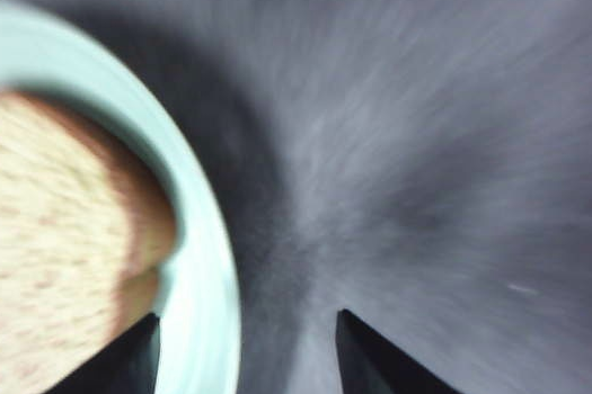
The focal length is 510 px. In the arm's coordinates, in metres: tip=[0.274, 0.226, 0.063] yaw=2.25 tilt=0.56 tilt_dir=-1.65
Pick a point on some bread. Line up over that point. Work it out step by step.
Bread: pixel (27, 230)
Going straight down, the gripper lands at: (302, 301)
Gap right in the picture ≈ -0.091 m
Gap up in the picture ≈ 0.021 m
Picture right, in the arm's axes = (cos(yaw), sin(yaw)) = (cos(2.25), sin(2.25)) = (-0.628, 0.778)
Picture up, in the arm's axes = (-sin(yaw), cos(yaw)) = (-0.778, -0.628)
Move = gap right × picture right + gap up × picture up = -0.091 × (-0.628, 0.778) + 0.021 × (-0.778, -0.628) = (0.041, -0.084) m
Target = tip + move = (0.274, 0.226) + (0.041, -0.084) = (0.315, 0.142) m
Distance to move = √(0.041² + (-0.084)²) = 0.093 m
Lined up before moving (within 0.02 m)? 0.093 ≥ 0.02, so no
